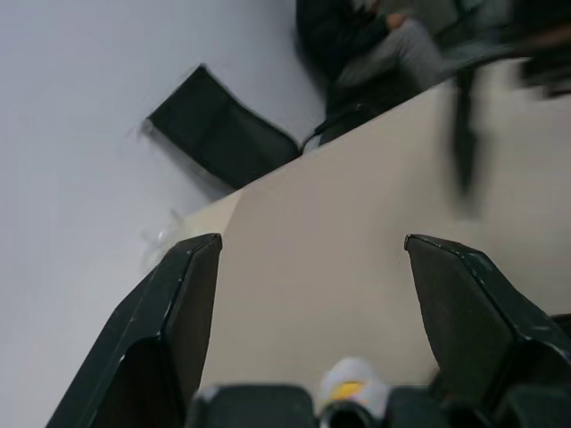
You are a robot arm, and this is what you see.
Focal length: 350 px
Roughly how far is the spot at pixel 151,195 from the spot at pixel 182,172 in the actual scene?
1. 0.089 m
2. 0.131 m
2. 0.131 m
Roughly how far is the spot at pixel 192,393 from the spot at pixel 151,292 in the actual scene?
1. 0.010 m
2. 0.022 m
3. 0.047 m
2. 0.022 m
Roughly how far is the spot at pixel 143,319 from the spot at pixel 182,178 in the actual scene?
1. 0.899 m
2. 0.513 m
1. 0.899 m
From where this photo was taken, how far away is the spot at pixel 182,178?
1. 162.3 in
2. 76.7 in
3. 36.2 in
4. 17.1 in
3. 36.2 in
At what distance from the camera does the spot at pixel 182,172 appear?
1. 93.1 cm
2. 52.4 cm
1. 93.1 cm
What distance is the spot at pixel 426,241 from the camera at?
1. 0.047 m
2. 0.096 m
2. 0.096 m
